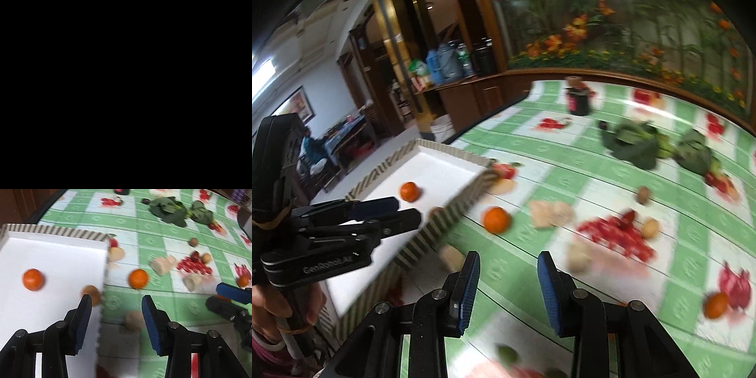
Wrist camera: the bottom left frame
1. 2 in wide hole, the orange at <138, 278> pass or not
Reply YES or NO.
YES
